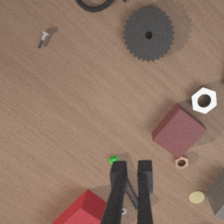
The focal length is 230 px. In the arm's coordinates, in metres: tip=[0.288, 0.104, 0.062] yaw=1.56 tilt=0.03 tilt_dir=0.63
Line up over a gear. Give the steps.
Gear: pixel (151, 24)
Spot straight below the gripper: (135, 112)
Offset right in the picture ≈ 0.020 m
Offset up in the picture ≈ 0.093 m
Picture right, in the arm's axes = (cos(yaw), sin(yaw)) = (cos(1.56), sin(1.56)) = (0.011, 1.000)
Picture up, in the arm's axes = (-sin(yaw), cos(yaw)) = (-1.000, 0.011)
Move = offset right × picture right + offset up × picture up = 0.020 × (0.011, 1.000) + 0.093 × (-1.000, 0.011) = (-0.093, 0.021) m
New position = tip + move = (0.288, 0.104) + (-0.093, 0.021) = (0.195, 0.125) m
Length of the move = √((-0.093)² + 0.021²) = 0.095 m
Lined up already (within 0.02 m)? 0.095 ≥ 0.02, so no
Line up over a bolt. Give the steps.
Bolt: pixel (42, 38)
Spot straight below the gripper: (135, 112)
Offset right in the picture ≈ -0.091 m
Offset up in the picture ≈ 0.085 m
Picture right, in the arm's axes = (cos(yaw), sin(yaw)) = (cos(1.56), sin(1.56)) = (0.011, 1.000)
Picture up, in the arm's axes = (-sin(yaw), cos(yaw)) = (-1.000, 0.011)
Move = offset right × picture right + offset up × picture up = -0.091 × (0.011, 1.000) + 0.085 × (-1.000, 0.011) = (-0.086, -0.090) m
New position = tip + move = (0.288, 0.104) + (-0.086, -0.090) = (0.202, 0.014) m
Length of the move = √((-0.086)² + (-0.090)²) = 0.124 m
Lined up already (within 0.02 m)? 0.124 ≥ 0.02, so no
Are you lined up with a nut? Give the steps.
Nut: pixel (207, 103)
Spot straight below the gripper: (135, 112)
Offset right in the picture ≈ 0.083 m
Offset up in the picture ≈ 0.010 m
Picture right, in the arm's axes = (cos(yaw), sin(yaw)) = (cos(1.56), sin(1.56)) = (0.011, 1.000)
Picture up, in the arm's axes = (-sin(yaw), cos(yaw)) = (-1.000, 0.011)
Move = offset right × picture right + offset up × picture up = 0.083 × (0.011, 1.000) + 0.010 × (-1.000, 0.011) = (-0.009, 0.083) m
New position = tip + move = (0.288, 0.104) + (-0.009, 0.083) = (0.279, 0.187) m
Length of the move = √((-0.009)² + 0.083²) = 0.083 m
Lined up (within 0.02 m)? 0.083 ≥ 0.02, so no
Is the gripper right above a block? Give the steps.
Block: pixel (178, 131)
Spot straight below the gripper: (135, 112)
Offset right in the picture ≈ 0.047 m
Offset up in the picture ≈ -0.015 m
Picture right, in the arm's axes = (cos(yaw), sin(yaw)) = (cos(1.56), sin(1.56)) = (0.011, 1.000)
Picture up, in the arm's axes = (-sin(yaw), cos(yaw)) = (-1.000, 0.011)
Move = offset right × picture right + offset up × picture up = 0.047 × (0.011, 1.000) + (-0.015) × (-1.000, 0.011) = (0.016, 0.047) m
New position = tip + move = (0.288, 0.104) + (0.016, 0.047) = (0.304, 0.151) m
Length of the move = √(0.016² + 0.047²) = 0.050 m
Lined up (within 0.02 m)? 0.050 ≥ 0.02, so no
